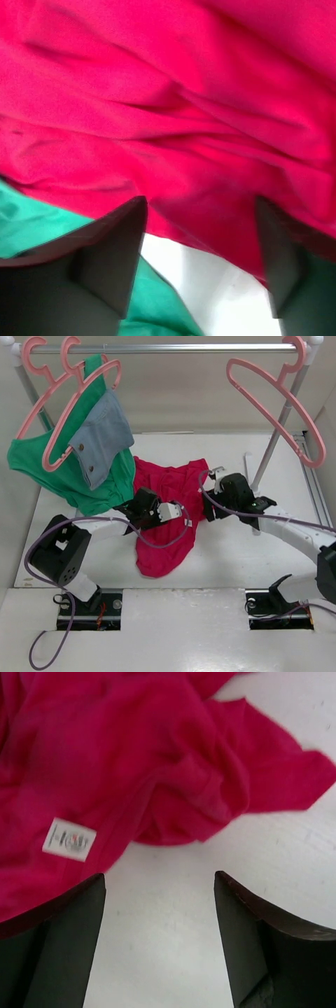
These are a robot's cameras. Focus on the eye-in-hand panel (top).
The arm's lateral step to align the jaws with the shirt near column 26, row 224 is 152 millimeters to the left.
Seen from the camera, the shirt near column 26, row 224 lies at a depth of 233 millimeters.
